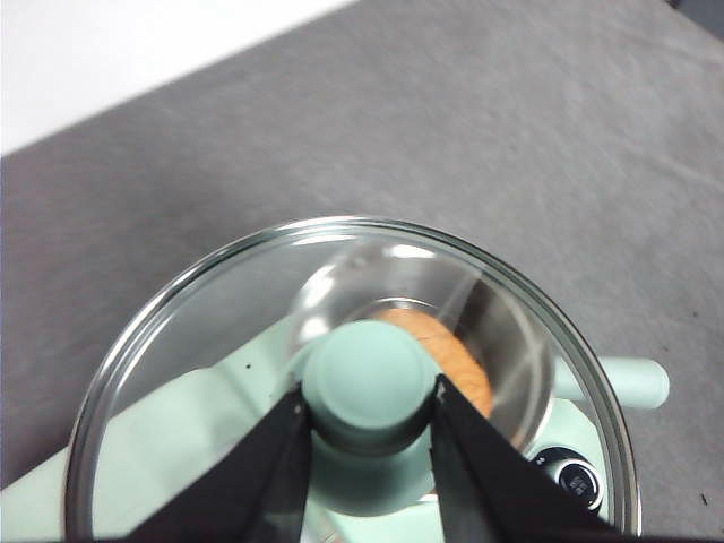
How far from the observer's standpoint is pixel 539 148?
55.9 centimetres

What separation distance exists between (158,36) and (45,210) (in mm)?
200

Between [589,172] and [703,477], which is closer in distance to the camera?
[703,477]

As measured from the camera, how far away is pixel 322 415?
10.5 cm

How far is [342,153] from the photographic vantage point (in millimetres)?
528

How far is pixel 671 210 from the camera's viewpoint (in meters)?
0.538

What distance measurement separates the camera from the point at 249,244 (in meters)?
0.174

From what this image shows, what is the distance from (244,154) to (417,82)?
216 mm

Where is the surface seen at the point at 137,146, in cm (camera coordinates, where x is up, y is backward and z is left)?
(12.3, -50.6, 22.9)

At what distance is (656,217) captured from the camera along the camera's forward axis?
0.532 meters

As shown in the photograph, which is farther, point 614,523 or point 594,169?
point 594,169

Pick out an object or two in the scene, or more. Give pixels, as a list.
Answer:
- potato (453,352)
- clear glass lid (205,375)

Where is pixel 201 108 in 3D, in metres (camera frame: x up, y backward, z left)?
(0.171, -0.537, 0.176)

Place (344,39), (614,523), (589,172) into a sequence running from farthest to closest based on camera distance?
(344,39)
(589,172)
(614,523)

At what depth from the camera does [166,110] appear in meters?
0.531

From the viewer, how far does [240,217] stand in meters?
0.481

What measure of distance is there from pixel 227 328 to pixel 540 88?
54.2 cm
